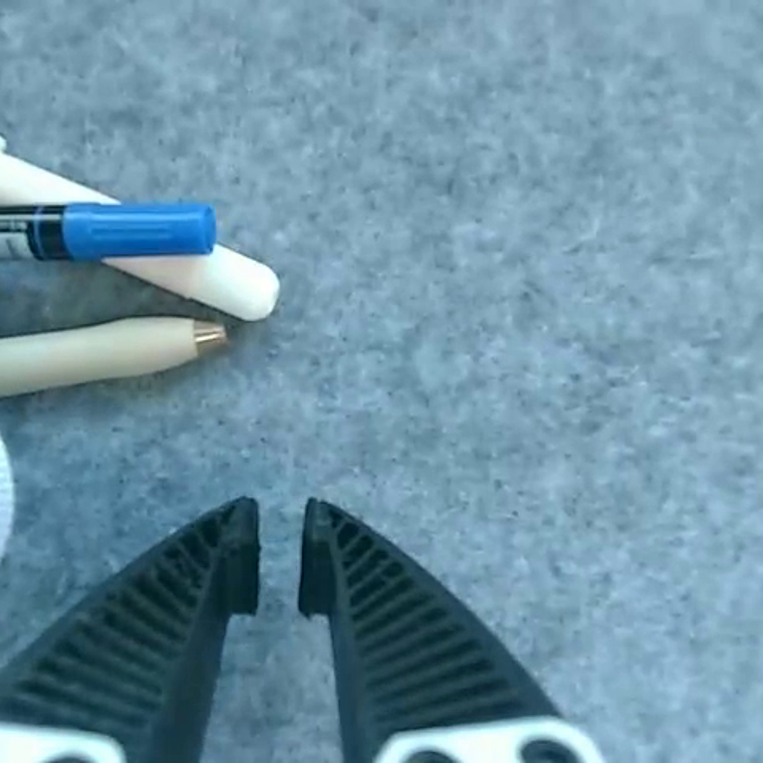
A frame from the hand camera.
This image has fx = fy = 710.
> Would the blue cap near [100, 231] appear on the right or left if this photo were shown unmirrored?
left
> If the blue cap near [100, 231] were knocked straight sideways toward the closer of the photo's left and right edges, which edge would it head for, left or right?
left
